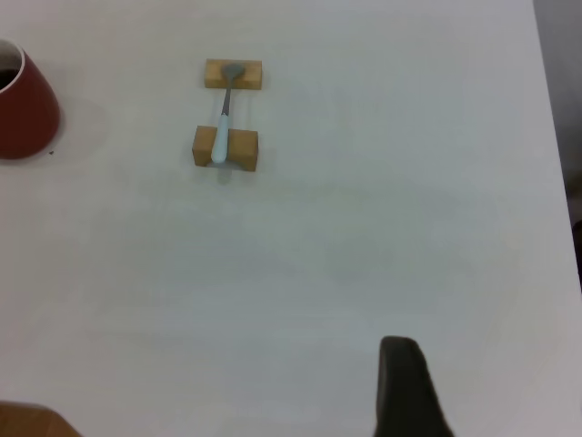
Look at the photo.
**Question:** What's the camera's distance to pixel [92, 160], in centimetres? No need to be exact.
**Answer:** It's roughly 54 cm from the lens.

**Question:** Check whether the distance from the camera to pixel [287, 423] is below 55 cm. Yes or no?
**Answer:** yes

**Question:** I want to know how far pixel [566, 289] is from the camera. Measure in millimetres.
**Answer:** Around 487 mm.

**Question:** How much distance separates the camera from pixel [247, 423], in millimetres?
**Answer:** Around 430 mm.

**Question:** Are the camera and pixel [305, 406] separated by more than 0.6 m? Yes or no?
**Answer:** no

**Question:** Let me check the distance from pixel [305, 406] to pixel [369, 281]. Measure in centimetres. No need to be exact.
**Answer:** Approximately 12 cm.

